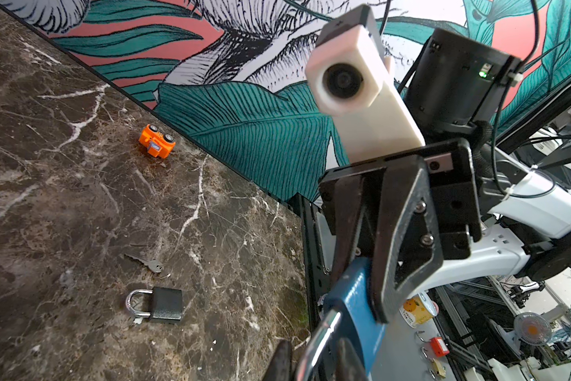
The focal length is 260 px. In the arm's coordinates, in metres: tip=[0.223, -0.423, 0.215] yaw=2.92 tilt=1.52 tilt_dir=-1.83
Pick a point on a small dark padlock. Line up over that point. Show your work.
Small dark padlock: pixel (167, 307)
Going straight down, the gripper lands at: (309, 355)
Gap right in the image ≈ -0.026 m
Gap up in the image ≈ 0.122 m
Image right, in the arm's axes = (cos(yaw), sin(yaw)) = (cos(2.92), sin(2.92)) = (-0.976, 0.220)
Image up, in the arm's axes = (-sin(yaw), cos(yaw)) = (-0.220, -0.976)
Move = gap right × image right + gap up × image up = -0.026 × (-0.976, 0.220) + 0.122 × (-0.220, -0.976) = (-0.001, -0.125) m
Target = tip + move = (0.223, -0.423) + (-0.001, -0.125) = (0.222, -0.548) m
Length of the move = √((-0.001)² + (-0.125)²) = 0.125 m
Lined up before moving (within 0.02 m)? 0.125 ≥ 0.02, so no
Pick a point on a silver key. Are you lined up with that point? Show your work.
Silver key: pixel (151, 264)
Going straight down, the gripper lands at: (309, 355)
Gap right in the image ≈ -0.060 m
Gap up in the image ≈ 0.163 m
Image right, in the arm's axes = (cos(yaw), sin(yaw)) = (cos(2.92), sin(2.92)) = (-0.976, 0.220)
Image up, in the arm's axes = (-sin(yaw), cos(yaw)) = (-0.220, -0.976)
Move = gap right × image right + gap up × image up = -0.060 × (-0.976, 0.220) + 0.163 × (-0.220, -0.976) = (0.023, -0.172) m
Target = tip + move = (0.223, -0.423) + (0.023, -0.172) = (0.246, -0.595) m
Length of the move = √(0.023² + (-0.172)²) = 0.174 m
Lined up (within 0.02 m)? 0.174 ≥ 0.02, so no
